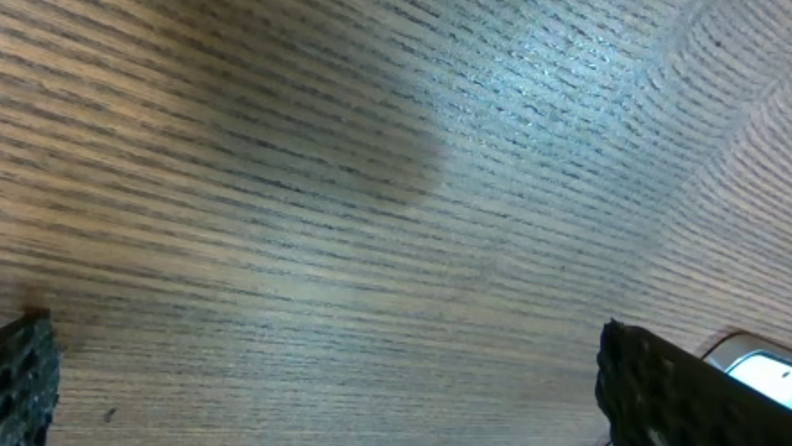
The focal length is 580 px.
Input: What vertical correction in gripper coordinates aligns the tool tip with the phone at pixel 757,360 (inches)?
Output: Shift 2.8 in down.
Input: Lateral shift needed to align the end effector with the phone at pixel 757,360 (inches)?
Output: About 5.3 in right.
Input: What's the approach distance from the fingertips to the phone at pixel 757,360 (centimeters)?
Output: 6.5 cm or so.
